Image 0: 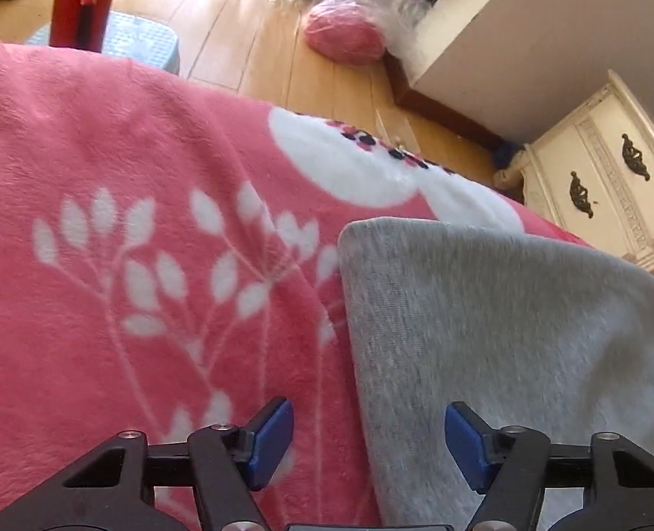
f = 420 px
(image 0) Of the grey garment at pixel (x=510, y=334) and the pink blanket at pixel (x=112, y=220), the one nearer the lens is the pink blanket.
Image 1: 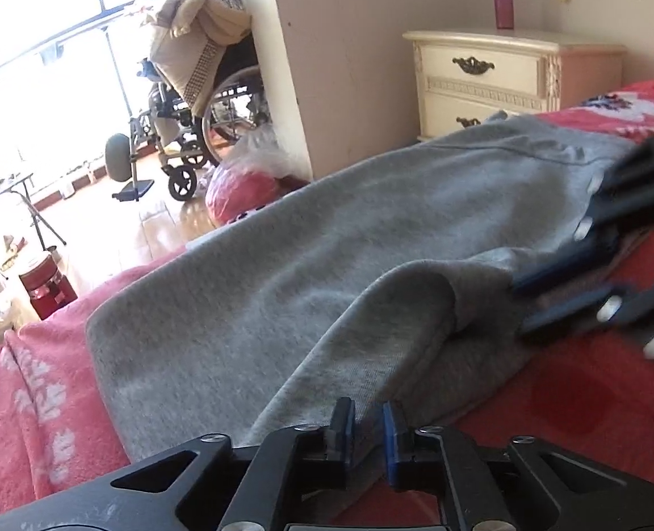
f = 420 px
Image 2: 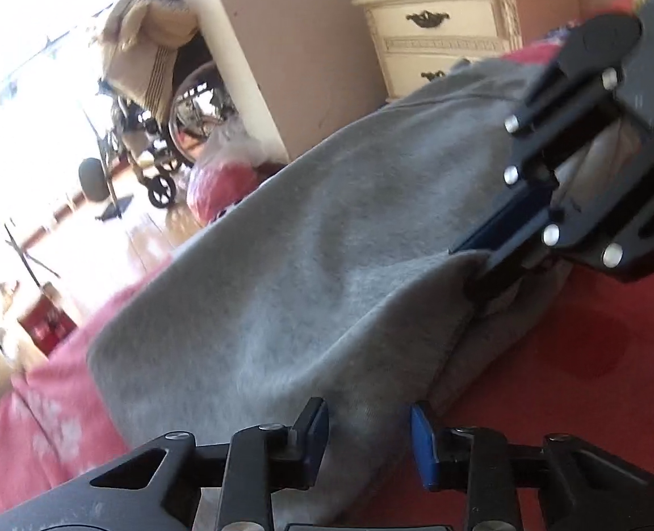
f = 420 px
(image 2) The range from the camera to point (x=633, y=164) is 11.3 cm.
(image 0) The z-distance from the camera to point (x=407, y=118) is 124.2 cm.
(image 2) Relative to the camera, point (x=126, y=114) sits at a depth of 153.2 cm.
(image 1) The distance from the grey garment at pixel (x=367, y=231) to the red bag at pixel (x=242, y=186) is 124.4 cm.
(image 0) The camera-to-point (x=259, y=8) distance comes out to 125.7 cm.
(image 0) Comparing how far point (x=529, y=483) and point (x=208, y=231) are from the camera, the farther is point (x=208, y=231).
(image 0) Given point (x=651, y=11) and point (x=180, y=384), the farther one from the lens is point (x=651, y=11).
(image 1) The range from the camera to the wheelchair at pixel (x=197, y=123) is 163.0 cm.
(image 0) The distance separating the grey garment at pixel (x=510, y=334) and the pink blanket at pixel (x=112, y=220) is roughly 19.5 cm.
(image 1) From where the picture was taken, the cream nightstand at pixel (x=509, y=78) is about 95.1 cm away.
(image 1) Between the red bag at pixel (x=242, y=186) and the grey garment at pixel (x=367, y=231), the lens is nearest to the grey garment.
